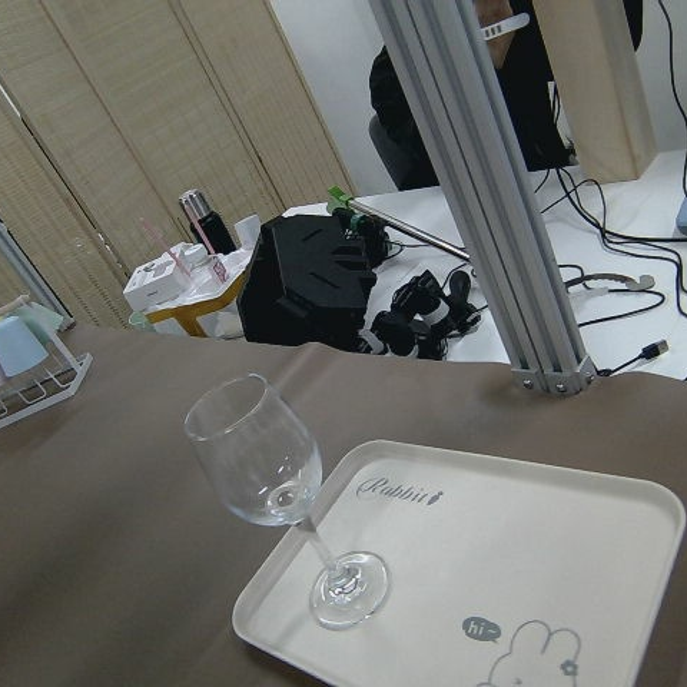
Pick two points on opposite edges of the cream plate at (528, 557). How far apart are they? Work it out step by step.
Real span ≈ 31.1 cm
Opposite edges: (273, 550), (660, 607)
Span in pixels = √((660 - 273)² + (607 - 550)²) = 391 px
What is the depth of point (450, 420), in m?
0.641
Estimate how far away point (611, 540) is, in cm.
45.8
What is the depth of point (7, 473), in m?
1.001
